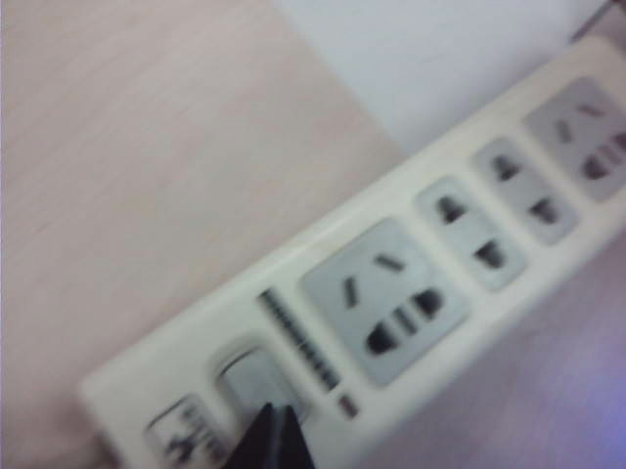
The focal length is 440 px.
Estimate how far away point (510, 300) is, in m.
0.119
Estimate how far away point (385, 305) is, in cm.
11.4
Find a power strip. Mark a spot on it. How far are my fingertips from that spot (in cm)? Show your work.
Where the fingertips would meet: pixel (277, 413), depth: about 9.5 cm
Power strip: pixel (355, 321), depth: about 11.1 cm
Forward = object depth - fingertip depth = 11.1 - 9.5 = 1.6 cm
Right of the fingertips: about 1.8 cm
Down from the fingertips: about -1.6 cm
Distance = sqrt(forward^2 + right^2 + down^2) = sqrt(1.6^2 + 1.8^2 + (-1.6)^2) = 2.9 cm
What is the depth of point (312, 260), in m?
0.114
